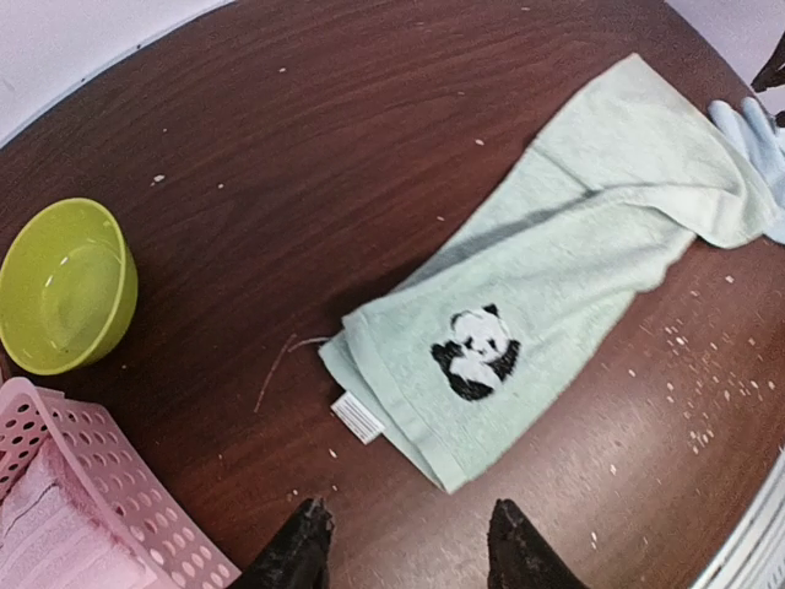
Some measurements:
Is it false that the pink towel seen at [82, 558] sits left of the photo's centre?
No.
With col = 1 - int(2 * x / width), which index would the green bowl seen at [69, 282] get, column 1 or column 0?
Column 1.
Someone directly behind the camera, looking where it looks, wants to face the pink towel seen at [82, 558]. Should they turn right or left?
Left.
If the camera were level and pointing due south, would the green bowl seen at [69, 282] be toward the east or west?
East.
